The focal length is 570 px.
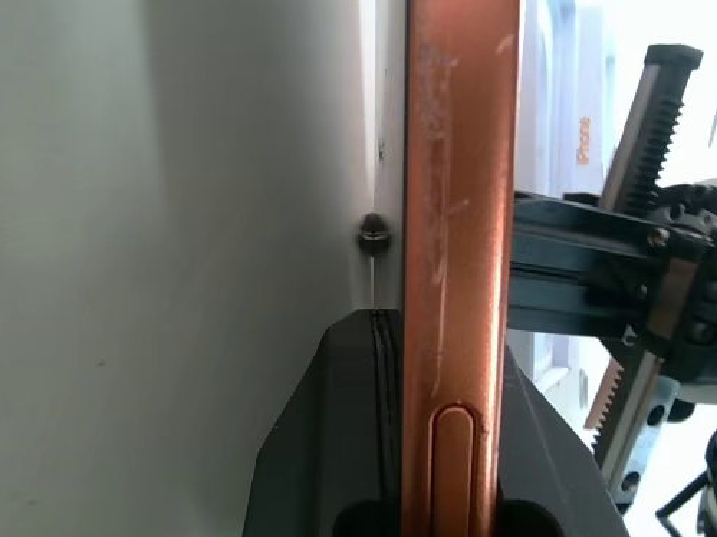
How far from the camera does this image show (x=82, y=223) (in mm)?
78

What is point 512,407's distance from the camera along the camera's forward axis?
71 millimetres

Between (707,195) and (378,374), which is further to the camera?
(707,195)

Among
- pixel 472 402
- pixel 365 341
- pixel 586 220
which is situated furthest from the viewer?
pixel 586 220

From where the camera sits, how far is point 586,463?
0.065 metres

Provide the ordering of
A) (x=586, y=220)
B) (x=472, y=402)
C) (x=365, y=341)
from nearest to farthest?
1. (x=472, y=402)
2. (x=365, y=341)
3. (x=586, y=220)

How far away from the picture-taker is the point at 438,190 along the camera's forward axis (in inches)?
2.21

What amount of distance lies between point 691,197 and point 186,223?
0.120m

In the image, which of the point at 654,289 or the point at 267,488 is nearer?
the point at 267,488

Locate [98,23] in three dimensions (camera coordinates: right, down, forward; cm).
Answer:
(-3.7, -3.5, 7.9)

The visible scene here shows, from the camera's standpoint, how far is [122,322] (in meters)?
0.083

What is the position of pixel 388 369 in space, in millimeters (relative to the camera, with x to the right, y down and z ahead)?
(4, 13, 72)

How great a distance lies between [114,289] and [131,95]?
2.9 centimetres

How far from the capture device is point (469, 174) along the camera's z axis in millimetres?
56

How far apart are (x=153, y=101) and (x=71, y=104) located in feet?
0.045

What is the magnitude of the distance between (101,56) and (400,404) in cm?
6.3

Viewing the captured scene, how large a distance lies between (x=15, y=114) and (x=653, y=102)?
13.5 cm

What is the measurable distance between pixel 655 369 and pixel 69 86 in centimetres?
13.2

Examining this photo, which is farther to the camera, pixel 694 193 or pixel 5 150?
pixel 694 193

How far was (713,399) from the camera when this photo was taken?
0.437 feet

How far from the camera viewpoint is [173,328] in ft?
0.292

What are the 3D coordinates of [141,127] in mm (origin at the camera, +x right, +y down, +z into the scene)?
(-33, -21, 85)

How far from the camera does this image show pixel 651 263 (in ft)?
0.432
